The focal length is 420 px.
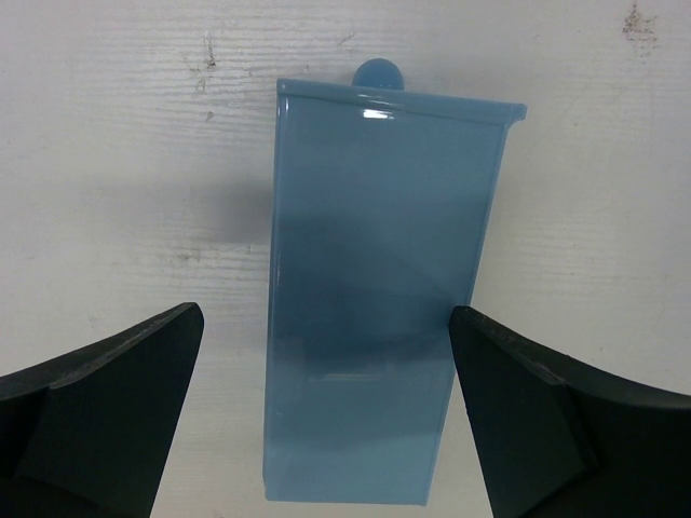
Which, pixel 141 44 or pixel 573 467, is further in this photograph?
pixel 141 44

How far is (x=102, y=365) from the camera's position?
0.295ft

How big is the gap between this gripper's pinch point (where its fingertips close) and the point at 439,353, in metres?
0.046

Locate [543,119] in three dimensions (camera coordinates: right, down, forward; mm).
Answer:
(97, -70, 201)

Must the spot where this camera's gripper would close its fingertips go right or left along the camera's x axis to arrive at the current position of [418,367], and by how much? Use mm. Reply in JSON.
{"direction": "right", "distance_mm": 34}

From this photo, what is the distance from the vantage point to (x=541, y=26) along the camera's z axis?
18.6 centimetres

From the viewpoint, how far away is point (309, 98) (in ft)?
0.406

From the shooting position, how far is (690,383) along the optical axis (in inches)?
10.46

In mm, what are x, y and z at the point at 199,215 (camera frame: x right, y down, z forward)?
(-68, -24, 203)

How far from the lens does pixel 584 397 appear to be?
69mm

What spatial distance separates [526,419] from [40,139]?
0.217m

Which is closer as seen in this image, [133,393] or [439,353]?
[133,393]

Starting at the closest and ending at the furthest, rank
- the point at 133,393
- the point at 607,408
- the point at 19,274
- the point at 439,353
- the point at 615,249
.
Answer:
the point at 607,408, the point at 133,393, the point at 439,353, the point at 19,274, the point at 615,249

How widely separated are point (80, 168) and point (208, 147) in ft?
0.195

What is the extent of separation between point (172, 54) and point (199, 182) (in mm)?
55

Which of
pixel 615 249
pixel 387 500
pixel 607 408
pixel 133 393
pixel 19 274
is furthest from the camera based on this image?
pixel 615 249

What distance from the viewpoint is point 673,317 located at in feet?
0.811

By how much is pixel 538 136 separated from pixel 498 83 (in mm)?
33

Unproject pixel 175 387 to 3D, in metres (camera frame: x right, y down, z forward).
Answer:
(-0.050, 0.037, 0.128)

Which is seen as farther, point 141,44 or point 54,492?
point 141,44

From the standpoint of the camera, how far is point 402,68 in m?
0.188

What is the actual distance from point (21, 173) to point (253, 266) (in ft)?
0.368

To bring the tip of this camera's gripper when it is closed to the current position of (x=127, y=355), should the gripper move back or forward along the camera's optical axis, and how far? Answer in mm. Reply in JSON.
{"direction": "back", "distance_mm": 50}

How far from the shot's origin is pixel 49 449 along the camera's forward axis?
0.073 meters

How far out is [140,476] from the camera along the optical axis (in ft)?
0.350

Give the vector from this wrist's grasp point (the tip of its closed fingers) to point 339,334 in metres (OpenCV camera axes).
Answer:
(0.005, 0.007, 0.001)

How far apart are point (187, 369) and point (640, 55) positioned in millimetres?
238
